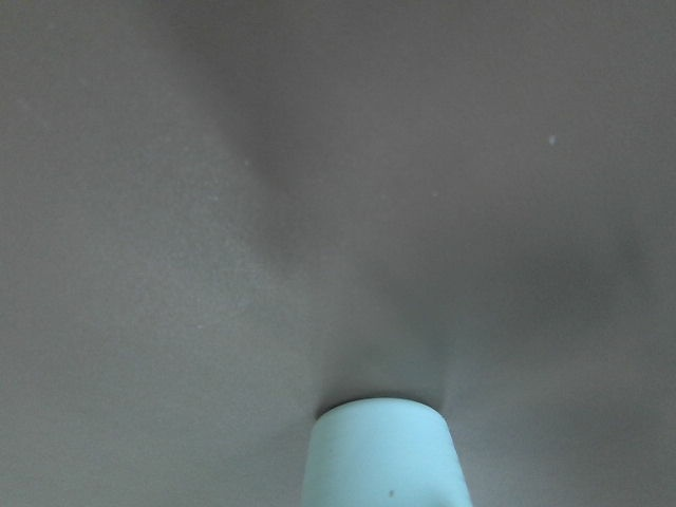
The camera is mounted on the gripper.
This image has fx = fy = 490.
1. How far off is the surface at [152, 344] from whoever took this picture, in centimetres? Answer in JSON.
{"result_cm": 16.8}
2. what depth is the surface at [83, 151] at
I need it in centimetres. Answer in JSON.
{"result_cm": 11.0}
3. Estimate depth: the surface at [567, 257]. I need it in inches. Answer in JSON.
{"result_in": 5.4}
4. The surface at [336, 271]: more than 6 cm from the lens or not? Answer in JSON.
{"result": true}
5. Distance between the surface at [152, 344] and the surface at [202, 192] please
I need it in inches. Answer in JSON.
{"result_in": 2.9}
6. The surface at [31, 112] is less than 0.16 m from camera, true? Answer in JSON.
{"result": true}
